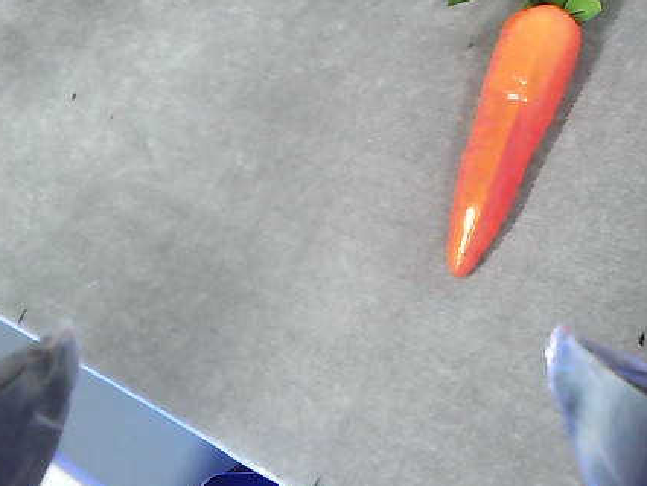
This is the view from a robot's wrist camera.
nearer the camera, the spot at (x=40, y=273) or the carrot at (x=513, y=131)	carrot at (x=513, y=131)
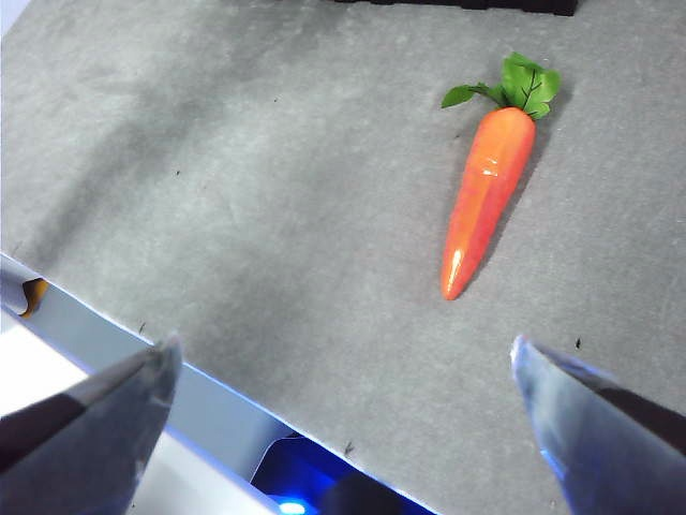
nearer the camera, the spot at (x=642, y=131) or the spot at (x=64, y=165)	spot at (x=642, y=131)
